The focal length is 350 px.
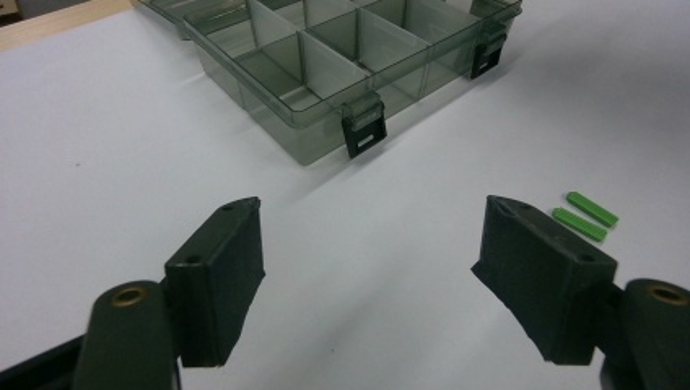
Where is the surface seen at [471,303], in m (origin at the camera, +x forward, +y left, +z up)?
(0.157, -0.056, -0.048)

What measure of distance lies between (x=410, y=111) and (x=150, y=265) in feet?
0.580

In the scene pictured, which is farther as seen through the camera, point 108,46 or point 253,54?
point 108,46

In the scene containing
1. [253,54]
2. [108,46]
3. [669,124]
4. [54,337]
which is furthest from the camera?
[108,46]

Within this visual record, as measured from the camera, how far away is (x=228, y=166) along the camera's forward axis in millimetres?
205

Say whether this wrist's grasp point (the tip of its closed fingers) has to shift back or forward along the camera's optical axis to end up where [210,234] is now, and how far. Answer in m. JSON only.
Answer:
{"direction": "back", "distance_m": 0.036}

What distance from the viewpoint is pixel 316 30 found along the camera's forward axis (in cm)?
22.3

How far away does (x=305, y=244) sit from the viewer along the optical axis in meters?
0.174

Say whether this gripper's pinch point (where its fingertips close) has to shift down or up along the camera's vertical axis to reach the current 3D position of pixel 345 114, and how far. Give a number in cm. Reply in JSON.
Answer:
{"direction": "up", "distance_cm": 5.0}

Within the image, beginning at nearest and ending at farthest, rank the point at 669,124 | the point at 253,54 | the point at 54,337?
the point at 54,337 → the point at 253,54 → the point at 669,124

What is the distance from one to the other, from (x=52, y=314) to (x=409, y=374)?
153 mm

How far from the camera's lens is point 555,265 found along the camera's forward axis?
0.069 meters

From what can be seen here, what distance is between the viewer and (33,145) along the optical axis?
0.700 feet

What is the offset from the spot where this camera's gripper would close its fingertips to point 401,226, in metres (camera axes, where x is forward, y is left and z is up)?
(0.067, -0.019, -0.008)

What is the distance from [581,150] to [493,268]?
173 mm

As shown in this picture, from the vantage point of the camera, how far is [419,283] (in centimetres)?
16.2

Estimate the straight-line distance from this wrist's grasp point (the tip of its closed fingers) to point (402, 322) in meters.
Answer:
0.062

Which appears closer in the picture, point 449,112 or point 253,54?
point 253,54

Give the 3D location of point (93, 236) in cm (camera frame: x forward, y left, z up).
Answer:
(17.5, 12.5, -2.0)

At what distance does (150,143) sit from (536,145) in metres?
0.238

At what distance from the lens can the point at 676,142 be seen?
22.2 centimetres

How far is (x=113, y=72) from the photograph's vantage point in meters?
0.260

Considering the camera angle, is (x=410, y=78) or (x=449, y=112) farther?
(x=449, y=112)

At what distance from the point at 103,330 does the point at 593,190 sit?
0.748 ft

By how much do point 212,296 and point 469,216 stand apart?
14.8cm

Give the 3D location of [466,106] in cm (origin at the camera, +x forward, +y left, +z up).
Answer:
(24.0, -8.3, 6.1)

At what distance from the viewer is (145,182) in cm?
19.7
